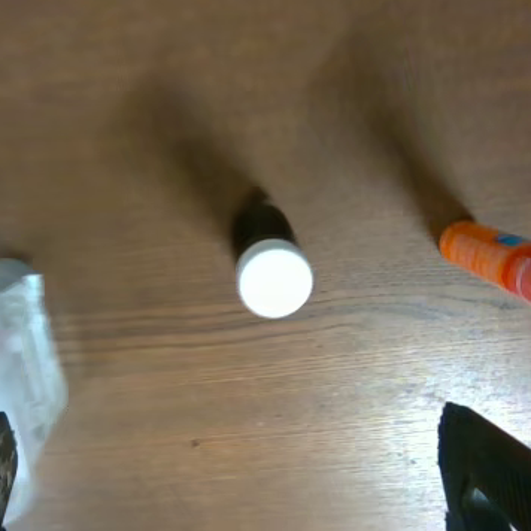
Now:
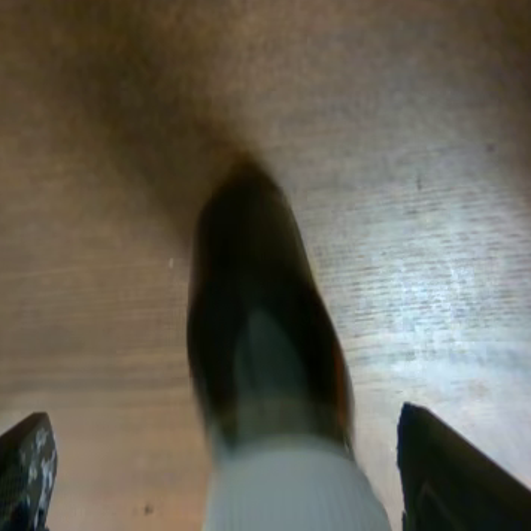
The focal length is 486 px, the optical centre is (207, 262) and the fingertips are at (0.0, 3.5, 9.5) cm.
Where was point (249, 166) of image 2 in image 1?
[257, 188]
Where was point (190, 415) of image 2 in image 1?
[229, 353]
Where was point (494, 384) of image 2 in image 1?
[414, 329]
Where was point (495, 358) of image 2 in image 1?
[411, 309]
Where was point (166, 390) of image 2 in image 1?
[213, 332]
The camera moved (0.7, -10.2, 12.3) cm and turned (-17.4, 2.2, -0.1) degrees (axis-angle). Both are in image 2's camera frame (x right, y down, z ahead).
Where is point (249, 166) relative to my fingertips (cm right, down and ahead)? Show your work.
In image 1: (257, 188)
Lens distortion: small
With the camera's turn undone = (257, 188) rotated by (17.4, -2.2, 0.1) degrees = (242, 25)
Parallax in y = 25 - 166 = -141 px
Pixels from centre = 25 - 262 = -237 px
Depth = (focal length * move down - pixels from centre * move ahead) / parallax = (486 * (-10.2) - (-237) * 12.3) / (-141) = (-4957.2 - (-2915.1)) / (-141) = -2042.1 / (-141) = 14.5 cm
Right of the camera = (x - centre x) * depth / focal length = (249 - 207) * 14.5 / 486 = 1.3 cm
Down from the camera = (y - centre y) * depth / focal length = (166 - 262) * 14.5 / 486 = -2.9 cm
Offset = (right, down, depth) - fingertips = (1.3, -2.9, 14.5) - (0.0, 3.5, 9.5) = (1.3, -6.4, 5.0) cm
Would the fingertips close on that exact spot? no
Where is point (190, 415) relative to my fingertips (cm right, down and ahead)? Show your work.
In image 1: (229, 353)
Lens distortion: small
With the camera's turn undone = (229, 353) rotated by (17.4, -2.2, 0.1) degrees = (210, 204)
Parallax in y = 204 - 415 = -211 px
Pixels from centre = 204 - 262 = -58 px
Depth = (focal length * move down - pixels from centre * move ahead) / parallax = (486 * (-10.2) - (-58) * 12.3) / (-211) = (-4957.2 - (-713.4)) / (-211) = -4243.8 / (-211) = 20.1 cm
Right of the camera = (x - centre x) * depth / focal length = (190 - 207) * 20.1 / 486 = -0.7 cm
Down from the camera = (y - centre y) * depth / focal length = (415 - 262) * 20.1 / 486 = 6.3 cm
Offset = (right, down, depth) - fingertips = (-0.7, 6.3, 20.1) - (0.0, 3.5, 9.5) = (-0.7, 2.8, 10.6) cm
Would the fingertips close on that exact spot? no
